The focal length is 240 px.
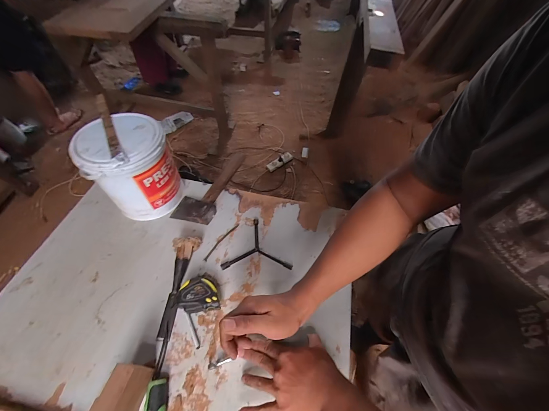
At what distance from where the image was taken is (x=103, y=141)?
0.487 m

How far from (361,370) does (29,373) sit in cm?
113.3

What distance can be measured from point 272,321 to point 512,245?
0.272 meters

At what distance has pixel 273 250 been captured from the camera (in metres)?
0.590

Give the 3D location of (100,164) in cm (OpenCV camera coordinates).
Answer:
(-32.9, -7.9, 45.5)

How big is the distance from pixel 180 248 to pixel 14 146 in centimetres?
179.7

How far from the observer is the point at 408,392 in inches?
20.00

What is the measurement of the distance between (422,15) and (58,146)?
2652 mm

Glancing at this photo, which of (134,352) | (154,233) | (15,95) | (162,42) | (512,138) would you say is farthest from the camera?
(15,95)

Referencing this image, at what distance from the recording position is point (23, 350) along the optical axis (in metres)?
0.442

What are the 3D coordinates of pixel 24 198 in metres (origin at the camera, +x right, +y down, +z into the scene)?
(-1.398, -0.042, 1.341)

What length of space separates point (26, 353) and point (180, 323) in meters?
0.271

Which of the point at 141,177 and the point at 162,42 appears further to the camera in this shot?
the point at 162,42

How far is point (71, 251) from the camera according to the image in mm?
557

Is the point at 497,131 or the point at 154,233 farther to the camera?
the point at 154,233

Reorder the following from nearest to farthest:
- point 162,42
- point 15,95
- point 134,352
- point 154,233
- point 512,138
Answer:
point 512,138 < point 134,352 < point 154,233 < point 162,42 < point 15,95

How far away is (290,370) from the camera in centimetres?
35.7

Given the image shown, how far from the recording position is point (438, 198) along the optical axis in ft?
1.055

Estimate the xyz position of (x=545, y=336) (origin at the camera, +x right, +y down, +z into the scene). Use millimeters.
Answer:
(211, 102, 187)

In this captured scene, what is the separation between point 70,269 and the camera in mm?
536

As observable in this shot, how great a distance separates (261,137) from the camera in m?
1.830

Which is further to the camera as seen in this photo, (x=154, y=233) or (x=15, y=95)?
(x=15, y=95)

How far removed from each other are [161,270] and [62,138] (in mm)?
1908
